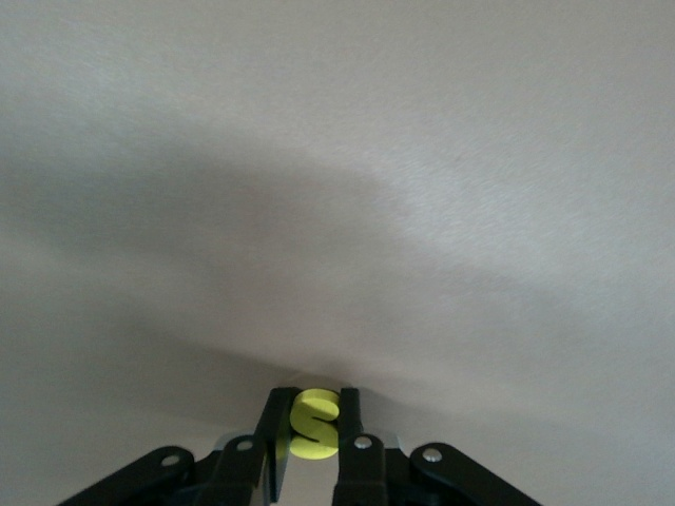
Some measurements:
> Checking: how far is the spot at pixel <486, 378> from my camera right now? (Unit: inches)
Maybe 6 inches.
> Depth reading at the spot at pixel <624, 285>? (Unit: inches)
Roughly 6 inches from the viewpoint.
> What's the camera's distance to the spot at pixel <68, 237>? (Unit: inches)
That's 6 inches.
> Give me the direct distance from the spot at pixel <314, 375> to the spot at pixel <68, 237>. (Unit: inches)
approx 4 inches
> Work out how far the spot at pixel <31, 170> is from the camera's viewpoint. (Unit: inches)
I'd say 5 inches.
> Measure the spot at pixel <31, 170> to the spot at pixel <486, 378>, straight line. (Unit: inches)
Close to 7 inches.
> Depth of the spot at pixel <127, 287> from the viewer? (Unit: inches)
It's 6 inches away.
